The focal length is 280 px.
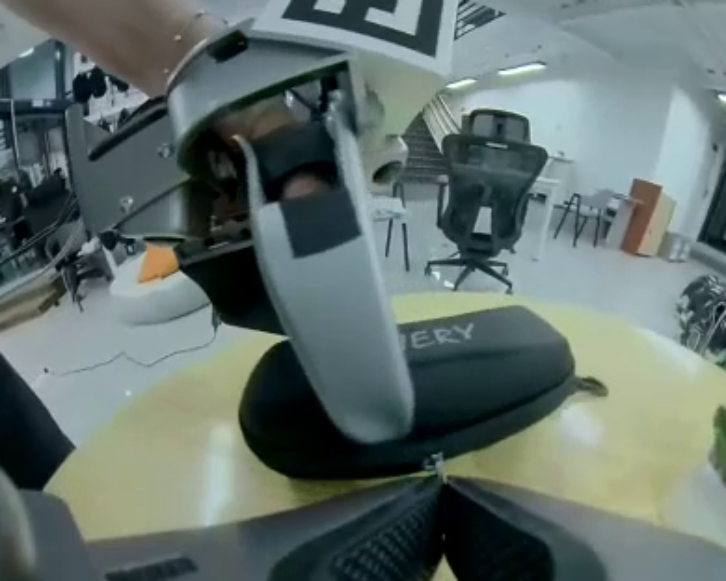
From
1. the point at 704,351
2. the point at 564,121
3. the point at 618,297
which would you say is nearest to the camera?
the point at 704,351

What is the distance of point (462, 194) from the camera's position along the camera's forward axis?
4.769ft

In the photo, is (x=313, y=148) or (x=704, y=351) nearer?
(x=313, y=148)

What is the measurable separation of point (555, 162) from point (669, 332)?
3.386 meters

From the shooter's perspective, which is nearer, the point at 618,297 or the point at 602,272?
the point at 618,297

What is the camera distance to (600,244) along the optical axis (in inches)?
108.96

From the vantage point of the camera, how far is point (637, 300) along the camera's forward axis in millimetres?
1571

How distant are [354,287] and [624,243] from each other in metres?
4.302

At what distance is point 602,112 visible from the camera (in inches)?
106.88

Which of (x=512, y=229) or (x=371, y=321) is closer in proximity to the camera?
(x=371, y=321)

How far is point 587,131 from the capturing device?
2.994 metres

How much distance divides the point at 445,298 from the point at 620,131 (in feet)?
14.754

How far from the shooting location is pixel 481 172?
4.317ft

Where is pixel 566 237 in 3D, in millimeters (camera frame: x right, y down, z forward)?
(2504, -770, 2946)

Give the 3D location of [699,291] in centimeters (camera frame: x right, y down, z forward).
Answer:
(231.5, -11.1, 109.9)

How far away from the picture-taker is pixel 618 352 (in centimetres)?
17.1

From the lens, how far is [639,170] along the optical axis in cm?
241.5

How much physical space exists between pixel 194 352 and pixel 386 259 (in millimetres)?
1520

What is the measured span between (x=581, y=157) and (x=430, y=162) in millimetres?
2667

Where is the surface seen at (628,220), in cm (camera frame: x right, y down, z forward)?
(325.8, -105.9, 256.1)

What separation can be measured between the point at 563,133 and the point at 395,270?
3.727 metres

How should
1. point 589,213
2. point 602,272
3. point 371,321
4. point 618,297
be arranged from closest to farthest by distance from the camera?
point 371,321, point 618,297, point 602,272, point 589,213

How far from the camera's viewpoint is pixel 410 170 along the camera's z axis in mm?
4928
